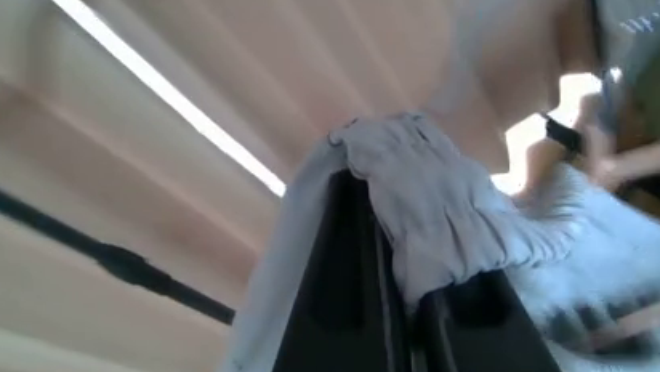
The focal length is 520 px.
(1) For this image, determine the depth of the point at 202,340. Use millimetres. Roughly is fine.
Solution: 1045 millimetres
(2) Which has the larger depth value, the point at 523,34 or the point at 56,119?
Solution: the point at 523,34
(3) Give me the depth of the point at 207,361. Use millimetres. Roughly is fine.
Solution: 1064 millimetres
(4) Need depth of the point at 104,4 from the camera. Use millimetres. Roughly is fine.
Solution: 597 millimetres
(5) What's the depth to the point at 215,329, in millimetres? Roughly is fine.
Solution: 1061 millimetres
